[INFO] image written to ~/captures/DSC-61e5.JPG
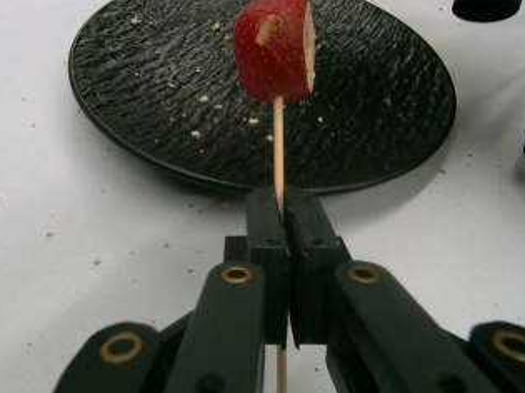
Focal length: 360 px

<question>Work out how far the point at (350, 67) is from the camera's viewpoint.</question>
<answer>8.9 in.</answer>
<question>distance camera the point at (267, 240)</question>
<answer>3.1 in.</answer>
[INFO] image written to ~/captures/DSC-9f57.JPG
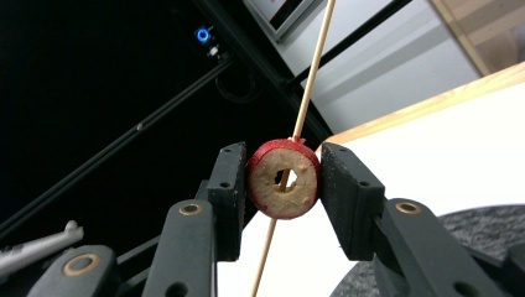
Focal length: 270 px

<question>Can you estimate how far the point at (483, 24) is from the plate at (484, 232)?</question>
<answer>52.2 in.</answer>
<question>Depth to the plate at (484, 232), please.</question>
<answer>6.5 in.</answer>
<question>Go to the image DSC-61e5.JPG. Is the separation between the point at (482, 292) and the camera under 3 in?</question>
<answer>No.</answer>
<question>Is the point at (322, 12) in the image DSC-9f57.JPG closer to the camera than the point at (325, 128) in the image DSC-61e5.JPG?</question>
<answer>No.</answer>
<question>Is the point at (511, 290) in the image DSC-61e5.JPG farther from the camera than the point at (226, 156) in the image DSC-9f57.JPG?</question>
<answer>Yes.</answer>
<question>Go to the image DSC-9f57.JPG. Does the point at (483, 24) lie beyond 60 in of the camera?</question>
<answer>No.</answer>
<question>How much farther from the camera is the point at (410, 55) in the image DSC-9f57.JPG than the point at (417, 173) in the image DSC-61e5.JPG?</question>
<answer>42.2 in.</answer>
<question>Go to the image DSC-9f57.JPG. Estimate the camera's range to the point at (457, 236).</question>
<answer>6.9 in.</answer>
